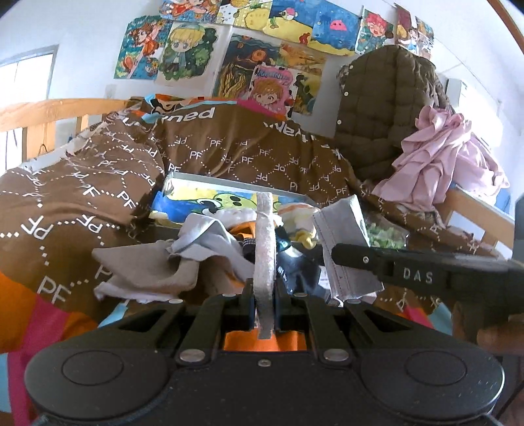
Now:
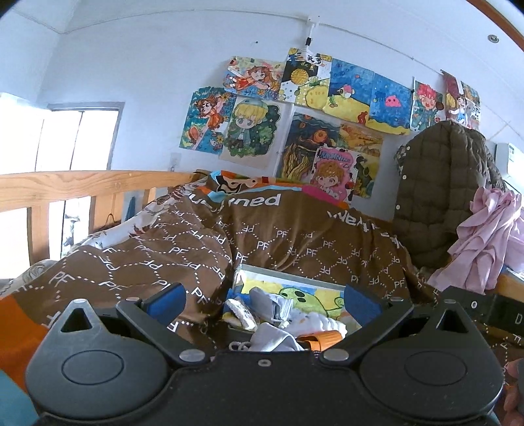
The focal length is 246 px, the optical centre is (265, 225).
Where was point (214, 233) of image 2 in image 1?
[146, 146]
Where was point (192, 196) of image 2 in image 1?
[125, 119]
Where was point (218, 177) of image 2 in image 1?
[152, 100]
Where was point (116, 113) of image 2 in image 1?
[51, 56]
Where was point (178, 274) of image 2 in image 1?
[104, 180]
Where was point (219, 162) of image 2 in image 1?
[154, 86]
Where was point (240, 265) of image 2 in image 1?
[172, 173]
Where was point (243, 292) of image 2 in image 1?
[175, 198]
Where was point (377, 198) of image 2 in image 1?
[318, 114]
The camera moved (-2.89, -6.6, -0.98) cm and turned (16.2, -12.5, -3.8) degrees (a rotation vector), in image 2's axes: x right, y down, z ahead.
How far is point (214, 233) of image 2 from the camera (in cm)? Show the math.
Same point in image 1: (146, 146)
Lens distortion: too large to triangulate
Depth by eye ~ 64.1 cm
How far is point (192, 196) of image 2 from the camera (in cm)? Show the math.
Same point in image 1: (125, 119)
Lens distortion: too large to triangulate
Depth by eye ~ 88.2 cm
